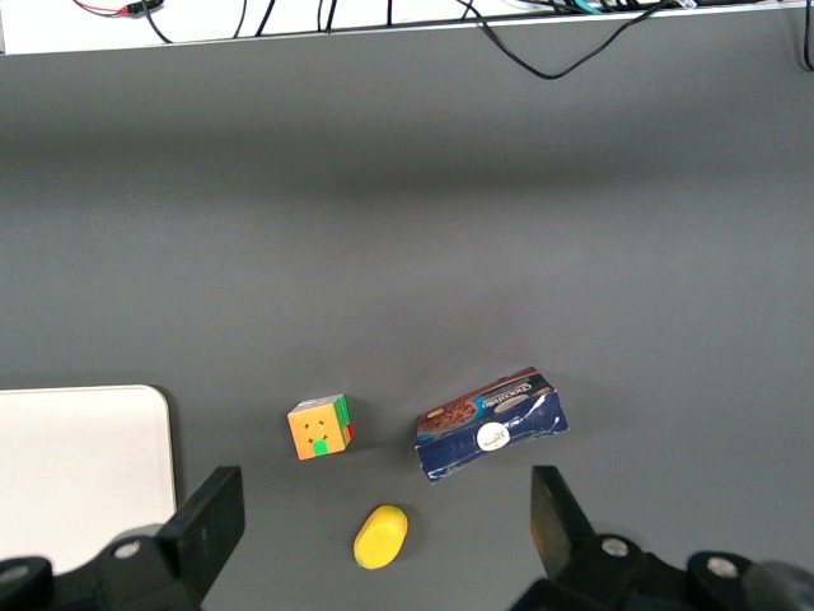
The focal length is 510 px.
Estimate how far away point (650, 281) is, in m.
0.611
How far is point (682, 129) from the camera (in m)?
0.601
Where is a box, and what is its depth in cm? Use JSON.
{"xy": [515, 407], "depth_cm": 51.4}
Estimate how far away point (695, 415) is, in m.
0.618
